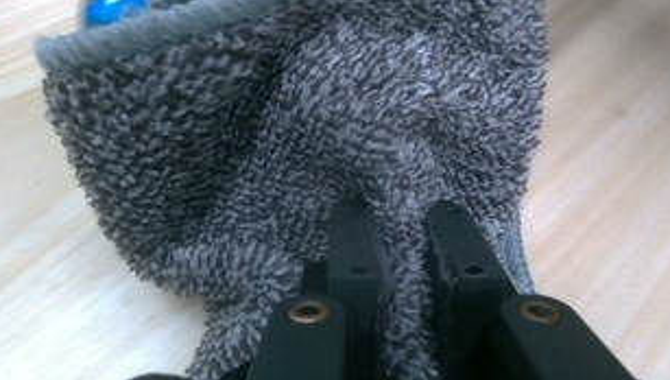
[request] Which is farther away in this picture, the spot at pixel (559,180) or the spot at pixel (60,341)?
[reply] the spot at pixel (559,180)
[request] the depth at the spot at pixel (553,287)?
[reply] 5.2 inches
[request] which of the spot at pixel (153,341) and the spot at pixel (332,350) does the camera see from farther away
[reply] the spot at pixel (153,341)
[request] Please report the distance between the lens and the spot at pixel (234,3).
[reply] 3.3 inches
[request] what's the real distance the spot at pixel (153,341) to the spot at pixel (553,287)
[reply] 4.3 inches
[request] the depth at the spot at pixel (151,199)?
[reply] 3.5 inches
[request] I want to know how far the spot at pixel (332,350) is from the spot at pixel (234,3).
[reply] 2.4 inches
